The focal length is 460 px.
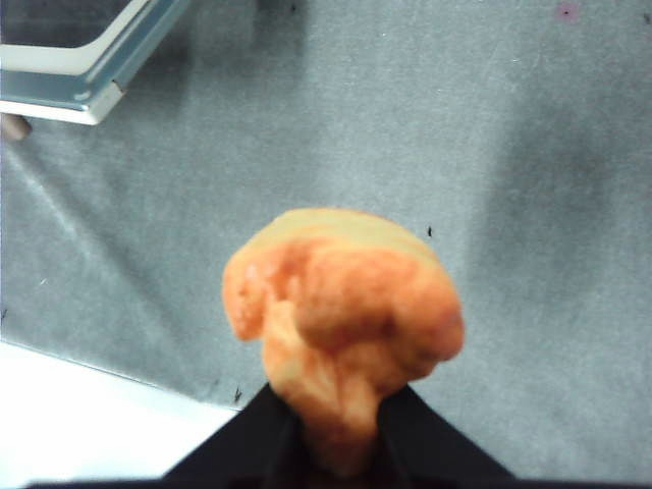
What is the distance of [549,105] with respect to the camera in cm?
24.0

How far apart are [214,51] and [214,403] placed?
0.771ft

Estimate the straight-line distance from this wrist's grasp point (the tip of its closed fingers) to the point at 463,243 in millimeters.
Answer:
151

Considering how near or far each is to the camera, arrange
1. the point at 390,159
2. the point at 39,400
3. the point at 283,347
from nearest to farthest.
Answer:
the point at 283,347 → the point at 390,159 → the point at 39,400

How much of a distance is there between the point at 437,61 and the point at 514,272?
12.5 centimetres

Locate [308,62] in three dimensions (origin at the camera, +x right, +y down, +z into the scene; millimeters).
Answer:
(-16, -112, 286)

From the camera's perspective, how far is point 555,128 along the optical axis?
0.783 ft

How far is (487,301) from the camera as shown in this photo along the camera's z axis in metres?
0.249

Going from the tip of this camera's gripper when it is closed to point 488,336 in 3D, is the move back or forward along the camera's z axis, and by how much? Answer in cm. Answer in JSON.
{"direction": "forward", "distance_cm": 12.6}

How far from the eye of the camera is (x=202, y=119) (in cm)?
31.1

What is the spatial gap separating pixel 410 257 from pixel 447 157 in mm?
181

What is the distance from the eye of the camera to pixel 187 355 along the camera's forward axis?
12.33 inches

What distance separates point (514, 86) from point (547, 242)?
0.085 m

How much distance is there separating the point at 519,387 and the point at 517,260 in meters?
0.067

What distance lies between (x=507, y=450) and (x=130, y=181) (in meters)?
0.296

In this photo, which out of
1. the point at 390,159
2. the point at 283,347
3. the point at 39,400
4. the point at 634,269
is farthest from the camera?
the point at 39,400

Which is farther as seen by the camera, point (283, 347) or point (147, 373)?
point (147, 373)

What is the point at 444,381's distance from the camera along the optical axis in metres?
0.256

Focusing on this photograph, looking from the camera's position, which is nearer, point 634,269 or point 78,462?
point 634,269

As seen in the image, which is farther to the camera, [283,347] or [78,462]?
[78,462]

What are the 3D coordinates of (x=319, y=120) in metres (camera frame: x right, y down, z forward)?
(-0.009, -0.075, 0.283)

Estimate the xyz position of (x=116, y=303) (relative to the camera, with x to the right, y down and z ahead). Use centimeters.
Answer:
(-15.7, 4.4, 33.4)

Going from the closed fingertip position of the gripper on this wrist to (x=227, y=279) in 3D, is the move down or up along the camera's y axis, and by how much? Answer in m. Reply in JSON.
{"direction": "up", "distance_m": 0.022}

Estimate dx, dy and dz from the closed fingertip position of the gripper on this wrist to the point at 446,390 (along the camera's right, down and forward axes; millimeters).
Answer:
(61, 52, 133)

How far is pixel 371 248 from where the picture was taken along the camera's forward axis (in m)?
0.088

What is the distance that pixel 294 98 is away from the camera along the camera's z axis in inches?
11.37

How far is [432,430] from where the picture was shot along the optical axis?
7.7cm
